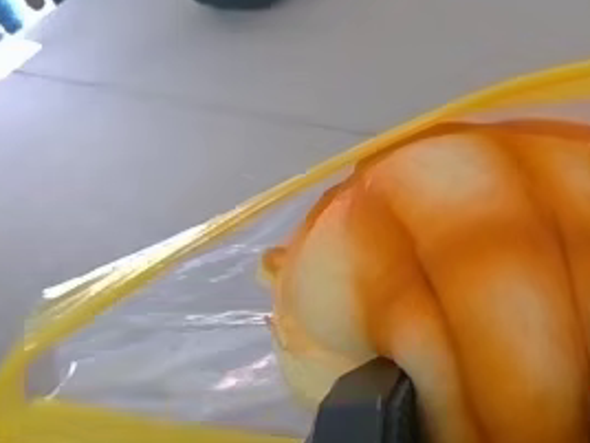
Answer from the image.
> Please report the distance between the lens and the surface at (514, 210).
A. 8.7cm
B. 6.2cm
A.
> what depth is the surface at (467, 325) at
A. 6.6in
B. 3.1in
B.
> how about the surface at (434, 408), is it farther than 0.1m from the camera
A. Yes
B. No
B.
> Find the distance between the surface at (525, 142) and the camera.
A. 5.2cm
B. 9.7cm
B.
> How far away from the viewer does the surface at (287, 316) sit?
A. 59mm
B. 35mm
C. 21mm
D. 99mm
D.
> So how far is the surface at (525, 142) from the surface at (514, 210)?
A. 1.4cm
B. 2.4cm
A.
